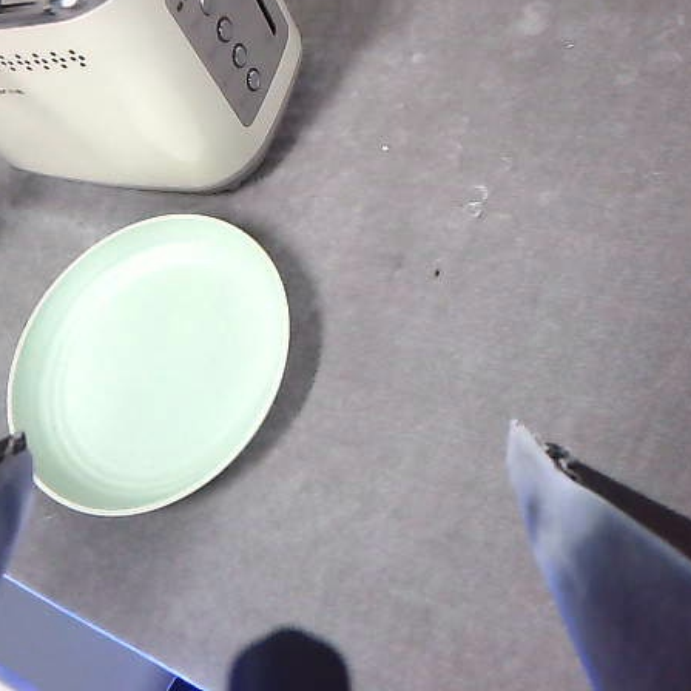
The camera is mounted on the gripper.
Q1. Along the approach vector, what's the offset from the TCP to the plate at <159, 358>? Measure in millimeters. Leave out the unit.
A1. 294

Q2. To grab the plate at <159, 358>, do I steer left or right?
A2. left

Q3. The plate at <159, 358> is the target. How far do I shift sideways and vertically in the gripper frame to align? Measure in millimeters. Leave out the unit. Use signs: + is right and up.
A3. [-76, -114]

